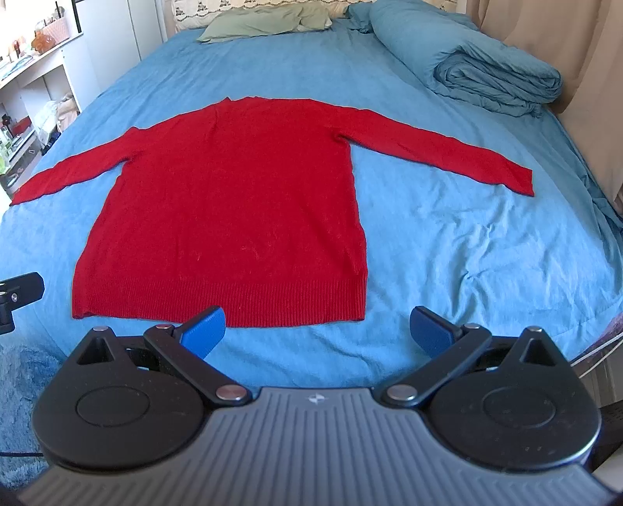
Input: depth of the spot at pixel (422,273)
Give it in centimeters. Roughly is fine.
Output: 35cm
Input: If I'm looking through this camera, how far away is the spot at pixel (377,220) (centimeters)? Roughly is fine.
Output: 41cm
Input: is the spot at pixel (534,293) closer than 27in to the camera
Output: Yes
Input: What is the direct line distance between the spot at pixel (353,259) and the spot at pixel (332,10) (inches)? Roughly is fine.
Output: 63in
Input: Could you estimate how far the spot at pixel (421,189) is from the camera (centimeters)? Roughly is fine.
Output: 45cm
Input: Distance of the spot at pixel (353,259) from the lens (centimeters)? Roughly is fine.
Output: 36cm
